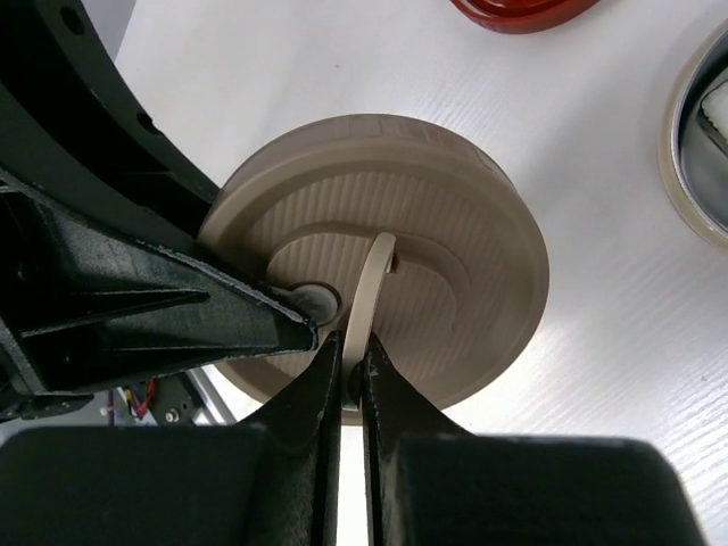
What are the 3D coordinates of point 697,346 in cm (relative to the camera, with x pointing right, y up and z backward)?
(16.7, -3.5, -22.1)

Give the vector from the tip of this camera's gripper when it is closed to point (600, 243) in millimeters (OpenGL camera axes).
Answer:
(132, 38, -92)

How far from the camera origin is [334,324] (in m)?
0.145

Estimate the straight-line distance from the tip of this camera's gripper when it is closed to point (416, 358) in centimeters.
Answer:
2.5

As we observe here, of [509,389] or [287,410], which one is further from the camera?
[509,389]

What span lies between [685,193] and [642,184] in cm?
5.5

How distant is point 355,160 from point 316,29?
0.271 meters

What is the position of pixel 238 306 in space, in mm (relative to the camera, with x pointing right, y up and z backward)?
(-36, -8, -127)

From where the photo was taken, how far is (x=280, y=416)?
0.080m

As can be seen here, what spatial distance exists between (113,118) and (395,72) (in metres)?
0.216

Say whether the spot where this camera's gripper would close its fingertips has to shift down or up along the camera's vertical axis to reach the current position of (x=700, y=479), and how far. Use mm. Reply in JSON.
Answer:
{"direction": "down", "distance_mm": 83}

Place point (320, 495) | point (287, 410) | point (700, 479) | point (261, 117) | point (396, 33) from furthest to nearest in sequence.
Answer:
point (261, 117), point (396, 33), point (700, 479), point (287, 410), point (320, 495)

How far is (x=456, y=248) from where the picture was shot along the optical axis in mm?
131

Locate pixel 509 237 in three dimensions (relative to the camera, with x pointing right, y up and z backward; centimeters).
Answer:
(4.2, 1.1, -12.7)

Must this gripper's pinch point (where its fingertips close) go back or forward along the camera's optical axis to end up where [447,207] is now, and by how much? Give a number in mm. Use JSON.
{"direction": "back", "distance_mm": 26}

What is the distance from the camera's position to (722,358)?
216 millimetres

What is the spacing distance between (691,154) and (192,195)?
21.7 centimetres

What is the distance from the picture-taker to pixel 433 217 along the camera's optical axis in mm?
125

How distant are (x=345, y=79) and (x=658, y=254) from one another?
231 mm

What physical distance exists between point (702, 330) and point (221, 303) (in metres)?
0.230

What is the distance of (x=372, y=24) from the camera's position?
0.307 meters

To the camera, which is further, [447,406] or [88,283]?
[447,406]

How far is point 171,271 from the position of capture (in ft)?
0.393

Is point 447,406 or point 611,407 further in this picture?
point 611,407

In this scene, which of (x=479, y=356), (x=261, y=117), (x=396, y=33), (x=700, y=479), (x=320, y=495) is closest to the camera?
(x=320, y=495)

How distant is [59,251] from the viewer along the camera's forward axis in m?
0.117

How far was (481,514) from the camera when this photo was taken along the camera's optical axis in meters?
0.031
